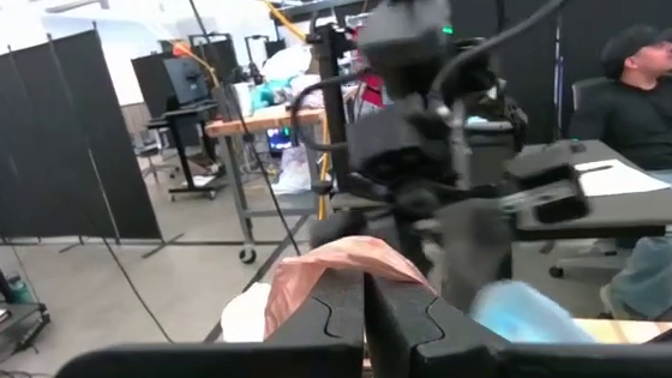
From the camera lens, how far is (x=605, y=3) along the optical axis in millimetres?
1985

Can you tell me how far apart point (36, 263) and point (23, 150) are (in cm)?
100.2

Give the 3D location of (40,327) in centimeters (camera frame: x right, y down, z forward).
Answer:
(-183.4, 85.5, 233.7)

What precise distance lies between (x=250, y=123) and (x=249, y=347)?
240.0 centimetres

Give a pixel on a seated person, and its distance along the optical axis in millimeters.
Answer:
[653,100], 1598 millimeters

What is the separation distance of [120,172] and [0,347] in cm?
150.0

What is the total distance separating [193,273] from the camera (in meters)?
2.747

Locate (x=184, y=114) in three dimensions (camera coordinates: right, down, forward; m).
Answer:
(-1.450, -0.708, 3.699)

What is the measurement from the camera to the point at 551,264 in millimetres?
2112

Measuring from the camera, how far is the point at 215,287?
2506 millimetres

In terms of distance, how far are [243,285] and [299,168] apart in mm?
896

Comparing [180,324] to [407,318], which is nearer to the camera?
[407,318]

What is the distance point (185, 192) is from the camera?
4.355m

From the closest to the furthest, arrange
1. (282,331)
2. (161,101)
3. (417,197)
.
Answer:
(282,331), (417,197), (161,101)

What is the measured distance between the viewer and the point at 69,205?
11.376ft

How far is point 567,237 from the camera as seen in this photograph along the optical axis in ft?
2.803

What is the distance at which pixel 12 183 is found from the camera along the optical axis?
3.511m

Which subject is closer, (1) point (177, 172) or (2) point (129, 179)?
(2) point (129, 179)
